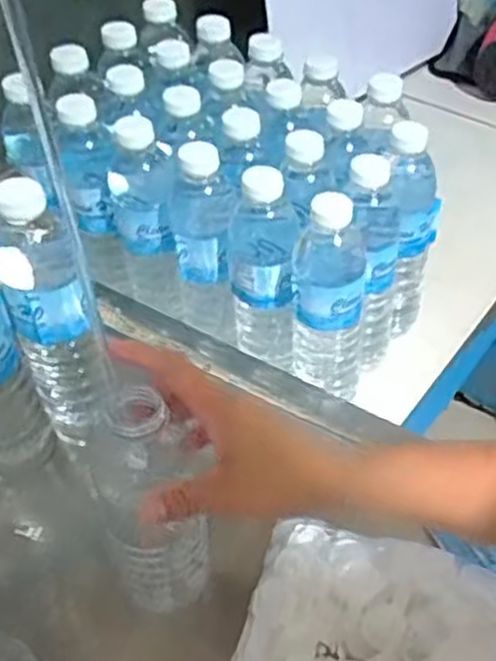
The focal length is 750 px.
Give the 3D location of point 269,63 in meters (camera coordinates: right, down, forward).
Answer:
(0.027, -0.240, 0.773)

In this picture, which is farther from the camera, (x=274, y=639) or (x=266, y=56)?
(x=266, y=56)

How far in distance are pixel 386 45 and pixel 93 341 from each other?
2.322ft

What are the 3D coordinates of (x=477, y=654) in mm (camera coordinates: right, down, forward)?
(139, 197, 413)

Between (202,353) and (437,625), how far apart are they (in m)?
0.345

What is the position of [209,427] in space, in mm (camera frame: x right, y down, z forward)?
(-20, 57, 421)

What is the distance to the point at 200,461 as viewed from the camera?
0.419m

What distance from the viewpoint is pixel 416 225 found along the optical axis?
2.258ft

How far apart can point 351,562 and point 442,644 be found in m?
0.081

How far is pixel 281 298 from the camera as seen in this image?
0.648 metres

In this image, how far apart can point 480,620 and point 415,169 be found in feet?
1.292

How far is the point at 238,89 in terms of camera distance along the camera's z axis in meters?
0.747

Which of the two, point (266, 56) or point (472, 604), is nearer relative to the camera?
point (472, 604)

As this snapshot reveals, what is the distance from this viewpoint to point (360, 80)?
42.81 inches

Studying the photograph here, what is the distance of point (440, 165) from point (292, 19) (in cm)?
25.9

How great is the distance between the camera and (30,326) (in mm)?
569

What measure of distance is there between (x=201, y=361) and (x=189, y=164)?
0.557 ft

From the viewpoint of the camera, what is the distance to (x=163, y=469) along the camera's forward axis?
41.7 cm

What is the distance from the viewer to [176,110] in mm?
707

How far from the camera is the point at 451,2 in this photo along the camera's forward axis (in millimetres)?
1190
